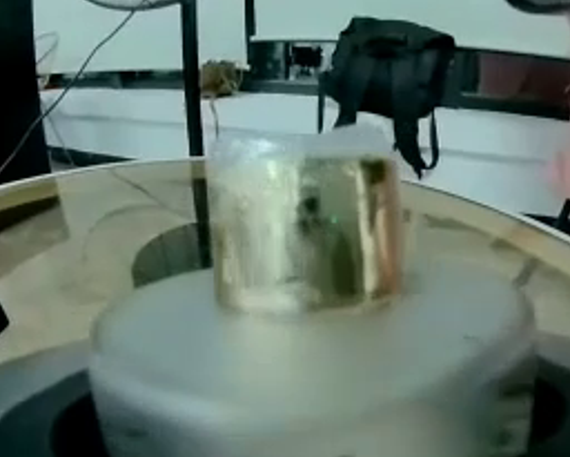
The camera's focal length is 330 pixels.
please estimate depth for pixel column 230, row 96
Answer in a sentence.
Looking through the camera, pixel column 230, row 96 is about 137 cm away.
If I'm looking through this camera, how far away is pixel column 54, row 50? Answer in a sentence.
From the viewpoint of this photo, pixel column 54, row 50 is 177 cm away.
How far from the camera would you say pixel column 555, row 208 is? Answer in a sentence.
The camera's distance to pixel column 555, row 208 comes out to 101 cm.
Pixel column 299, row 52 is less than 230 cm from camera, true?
Yes.
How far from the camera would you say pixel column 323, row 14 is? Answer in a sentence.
Judging by eye, pixel column 323, row 14 is 116 cm from the camera.
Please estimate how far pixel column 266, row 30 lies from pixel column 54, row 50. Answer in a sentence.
As the crow flies, pixel column 266, row 30 to pixel column 54, row 50 is 152 cm.
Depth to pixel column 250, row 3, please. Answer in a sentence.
From the lens, pixel column 250, row 3 is about 126 cm away.
